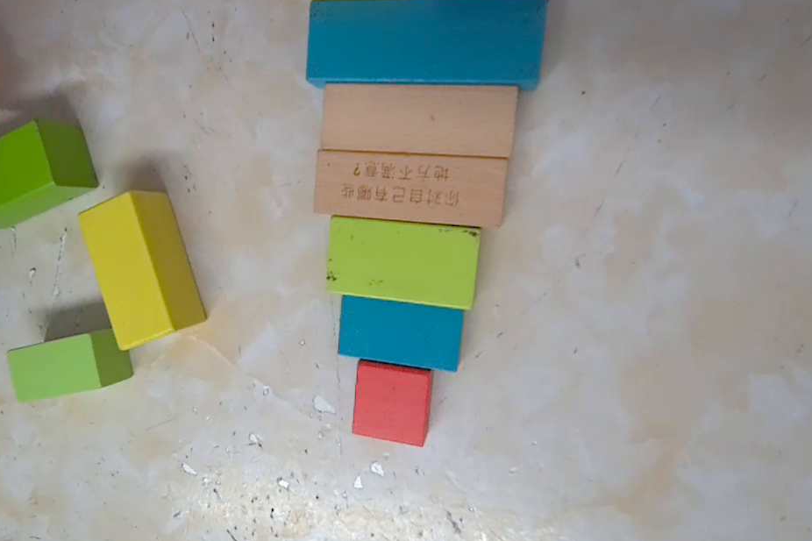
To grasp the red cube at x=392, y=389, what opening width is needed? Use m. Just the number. 0.030
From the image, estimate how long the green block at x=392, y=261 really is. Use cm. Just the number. 5.9
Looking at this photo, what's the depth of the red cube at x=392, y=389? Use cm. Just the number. 24.1
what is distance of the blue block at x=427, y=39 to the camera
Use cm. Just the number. 22.2
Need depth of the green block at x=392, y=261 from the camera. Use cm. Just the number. 23.6
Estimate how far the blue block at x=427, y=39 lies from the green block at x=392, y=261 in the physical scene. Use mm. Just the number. 79
